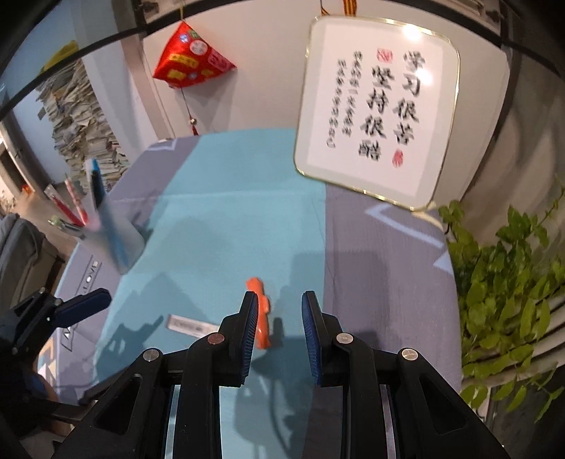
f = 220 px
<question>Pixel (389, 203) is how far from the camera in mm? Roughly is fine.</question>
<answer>251</answer>
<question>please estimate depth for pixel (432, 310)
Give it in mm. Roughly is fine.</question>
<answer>171</answer>
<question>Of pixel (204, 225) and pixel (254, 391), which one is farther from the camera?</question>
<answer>pixel (204, 225)</answer>
